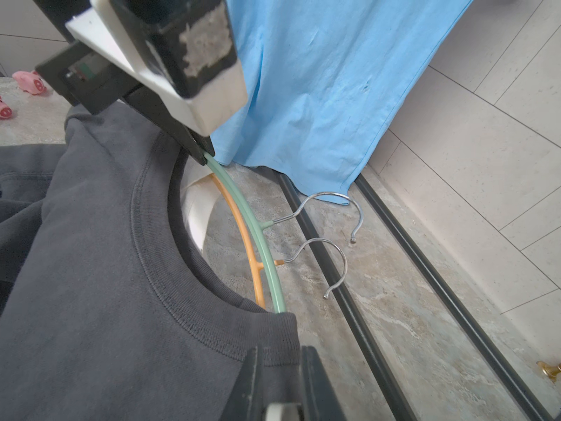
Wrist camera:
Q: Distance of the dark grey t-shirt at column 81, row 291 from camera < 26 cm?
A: Yep.
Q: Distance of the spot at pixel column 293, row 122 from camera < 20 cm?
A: Nope.
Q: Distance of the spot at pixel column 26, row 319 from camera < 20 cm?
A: Yep.
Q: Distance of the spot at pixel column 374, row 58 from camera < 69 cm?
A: Yep.
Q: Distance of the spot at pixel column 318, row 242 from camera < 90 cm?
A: Yep.
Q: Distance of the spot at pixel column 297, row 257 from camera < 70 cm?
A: Yep.
